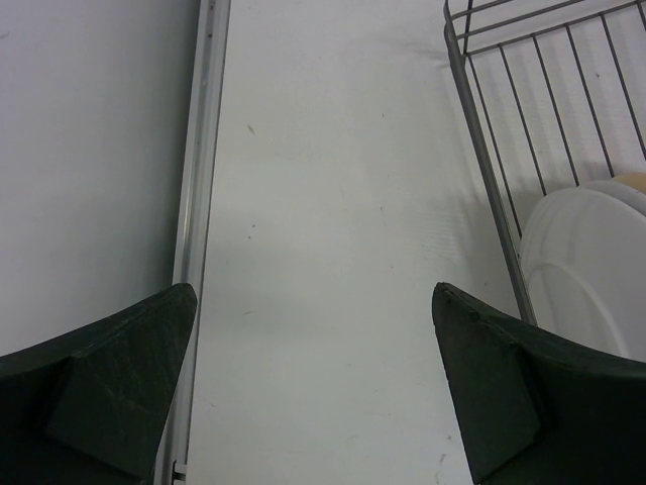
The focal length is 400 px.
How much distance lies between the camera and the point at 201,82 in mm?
434

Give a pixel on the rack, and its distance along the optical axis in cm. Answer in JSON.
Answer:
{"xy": [485, 152], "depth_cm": 37.5}

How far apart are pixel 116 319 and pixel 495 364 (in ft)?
0.32

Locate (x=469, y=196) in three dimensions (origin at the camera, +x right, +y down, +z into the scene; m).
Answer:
(0.139, -0.049, 0.378)

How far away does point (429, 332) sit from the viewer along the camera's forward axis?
381 millimetres

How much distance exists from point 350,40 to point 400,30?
50 mm

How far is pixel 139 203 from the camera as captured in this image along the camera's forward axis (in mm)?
442

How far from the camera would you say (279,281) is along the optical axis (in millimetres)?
402

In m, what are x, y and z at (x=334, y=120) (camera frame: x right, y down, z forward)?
(0.009, -0.128, 0.397)

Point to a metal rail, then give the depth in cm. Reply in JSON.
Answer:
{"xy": [197, 152], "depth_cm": 43.3}

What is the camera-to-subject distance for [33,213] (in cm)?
32.4

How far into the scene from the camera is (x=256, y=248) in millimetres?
406

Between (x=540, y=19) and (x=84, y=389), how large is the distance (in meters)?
0.46

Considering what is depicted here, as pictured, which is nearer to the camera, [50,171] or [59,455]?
[59,455]

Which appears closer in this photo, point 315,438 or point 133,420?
point 133,420

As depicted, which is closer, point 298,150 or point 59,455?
point 59,455

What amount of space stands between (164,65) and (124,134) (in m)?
0.10

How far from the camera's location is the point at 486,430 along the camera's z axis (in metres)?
0.10

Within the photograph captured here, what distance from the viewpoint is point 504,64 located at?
0.38 metres
